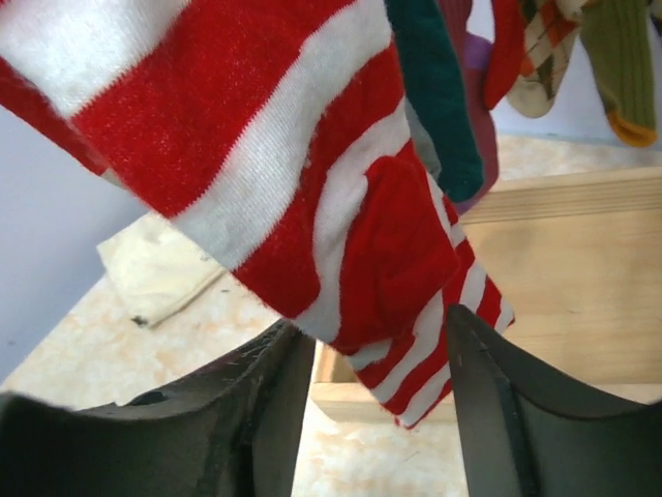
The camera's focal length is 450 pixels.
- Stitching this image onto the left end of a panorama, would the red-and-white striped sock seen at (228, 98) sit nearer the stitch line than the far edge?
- no
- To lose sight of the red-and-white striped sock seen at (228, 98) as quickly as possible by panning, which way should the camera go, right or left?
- right
